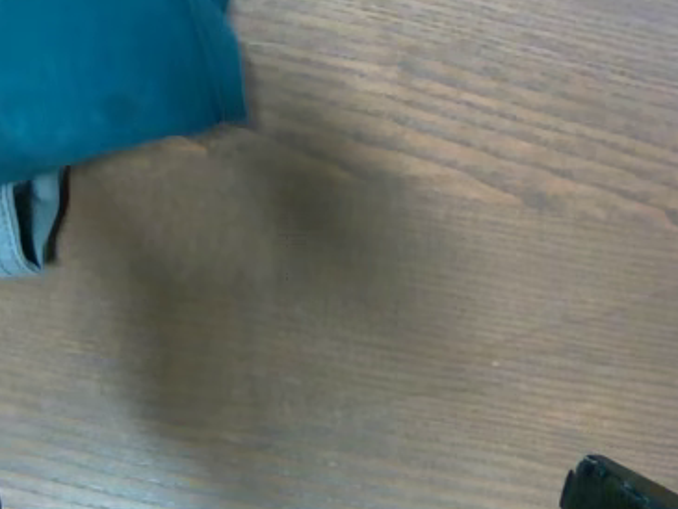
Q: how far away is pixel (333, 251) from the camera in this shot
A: 289 mm.
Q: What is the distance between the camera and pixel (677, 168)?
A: 343 mm.
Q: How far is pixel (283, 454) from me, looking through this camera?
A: 254 mm.
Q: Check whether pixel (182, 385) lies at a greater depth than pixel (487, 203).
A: No.
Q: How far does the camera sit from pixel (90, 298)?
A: 258 mm.
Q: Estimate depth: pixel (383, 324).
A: 282 mm.
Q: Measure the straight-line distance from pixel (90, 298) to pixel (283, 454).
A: 109 mm.
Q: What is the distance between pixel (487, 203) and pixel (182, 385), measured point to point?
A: 174 mm.
